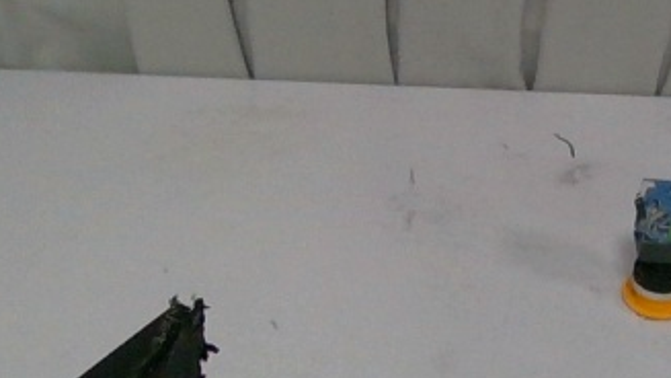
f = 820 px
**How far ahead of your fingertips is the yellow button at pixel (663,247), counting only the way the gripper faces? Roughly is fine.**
28 cm

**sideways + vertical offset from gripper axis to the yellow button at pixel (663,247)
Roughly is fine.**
right by 11 cm, down by 21 cm

